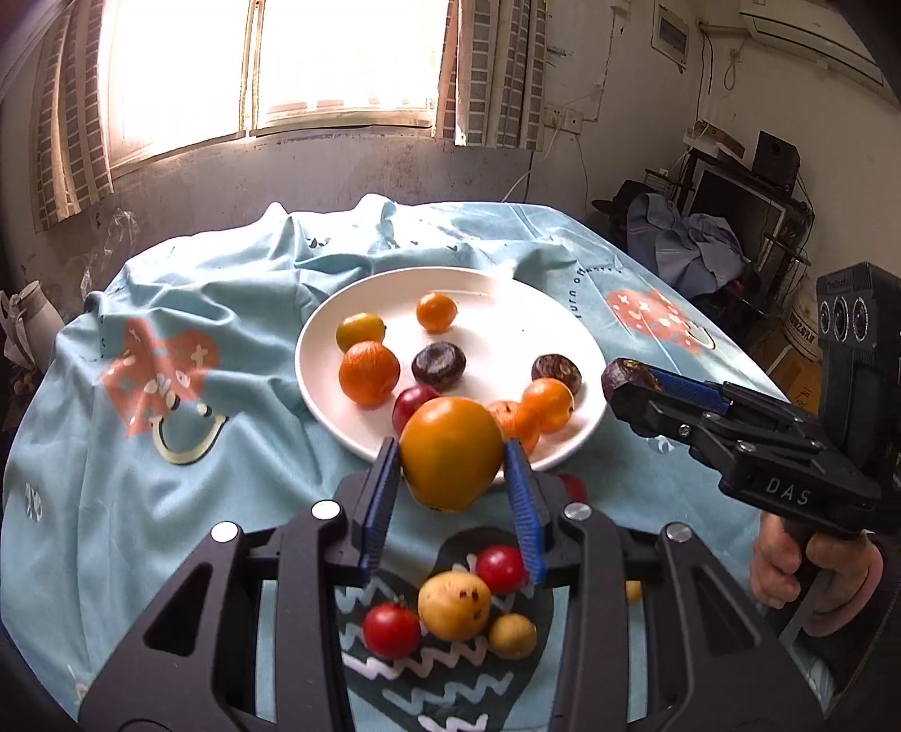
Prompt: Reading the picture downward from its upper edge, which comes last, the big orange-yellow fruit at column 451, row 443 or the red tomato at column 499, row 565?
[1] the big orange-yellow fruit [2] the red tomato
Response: [2] the red tomato

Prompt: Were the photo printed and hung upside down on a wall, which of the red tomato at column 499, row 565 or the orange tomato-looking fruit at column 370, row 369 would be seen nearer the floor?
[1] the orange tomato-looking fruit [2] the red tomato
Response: [1] the orange tomato-looking fruit

